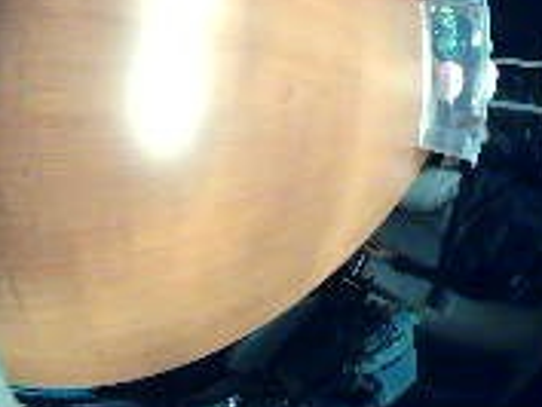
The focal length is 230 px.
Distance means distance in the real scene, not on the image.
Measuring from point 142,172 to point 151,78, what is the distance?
52 mm

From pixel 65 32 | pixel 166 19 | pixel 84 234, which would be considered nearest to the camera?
pixel 65 32

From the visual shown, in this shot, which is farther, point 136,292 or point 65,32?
point 136,292

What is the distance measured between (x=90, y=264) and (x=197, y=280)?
83mm

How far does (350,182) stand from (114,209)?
0.906 ft

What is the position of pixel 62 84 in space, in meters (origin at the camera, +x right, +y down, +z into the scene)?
(-0.091, -0.043, 0.064)

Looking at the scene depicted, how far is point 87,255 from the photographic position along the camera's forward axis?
0.368 feet

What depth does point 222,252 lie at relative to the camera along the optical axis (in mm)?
187

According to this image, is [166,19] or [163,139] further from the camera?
[163,139]

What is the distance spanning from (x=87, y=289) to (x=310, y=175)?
0.20 meters

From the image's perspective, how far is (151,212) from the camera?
12.8 cm

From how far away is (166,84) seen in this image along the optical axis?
0.10m

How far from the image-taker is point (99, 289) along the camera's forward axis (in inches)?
5.05

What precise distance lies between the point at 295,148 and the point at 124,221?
0.465ft

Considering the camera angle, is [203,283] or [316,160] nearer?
[203,283]

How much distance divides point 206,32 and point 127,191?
0.10 meters

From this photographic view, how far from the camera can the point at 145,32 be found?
0.08m

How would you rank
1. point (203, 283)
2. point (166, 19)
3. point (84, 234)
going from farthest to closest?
1. point (203, 283)
2. point (84, 234)
3. point (166, 19)

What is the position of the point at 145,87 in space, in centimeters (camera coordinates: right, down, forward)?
(-6.2, -5.3, 9.1)

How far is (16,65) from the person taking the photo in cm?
4.5

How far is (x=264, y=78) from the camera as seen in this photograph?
0.460ft

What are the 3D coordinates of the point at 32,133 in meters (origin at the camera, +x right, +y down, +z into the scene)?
(-0.104, -0.019, 0.064)

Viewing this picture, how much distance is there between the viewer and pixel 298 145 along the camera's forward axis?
197mm
